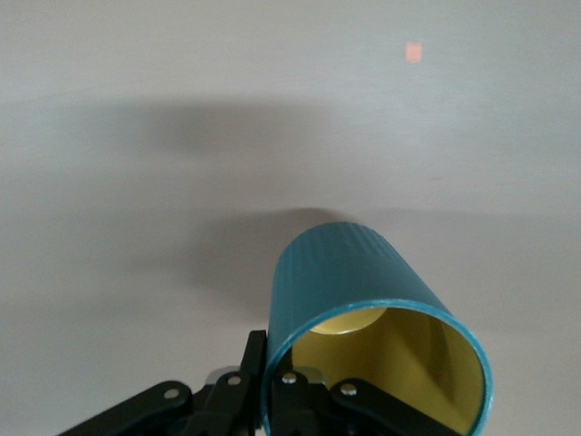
What is the Euclidean distance between the cup at 352,273 and the surface at 93,62?
Options: 21.1 cm | 12.8 cm | 4.8 cm | 7.8 cm
Answer: 21.1 cm
What is the Euclidean distance between the surface at 126,66 and the surface at 190,342?
Options: 20.7 cm | 36.4 cm
Answer: 20.7 cm
What is the Euclidean distance between the surface at 137,347 and the surface at 100,39?
Options: 22.7 cm | 14.8 cm
Answer: 22.7 cm
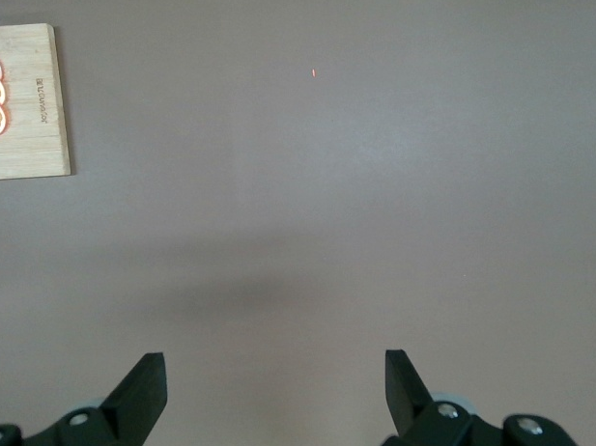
What is the Euclidean distance between the surface at 144,384 and the board at 28,104?
Options: 108.3 cm | 40.1 cm | 65.9 cm | 177.9 cm
Answer: 65.9 cm
What is the Euclidean distance between the surface at 256,270 and the surface at 97,334?
Options: 12.2 cm | 50.3 cm | 19.5 cm | 31.3 cm
Answer: 31.3 cm
What is the Euclidean distance between the surface at 379,401 and the surface at 80,370?
Options: 33.6 cm | 54.2 cm | 20.9 cm
Answer: 54.2 cm
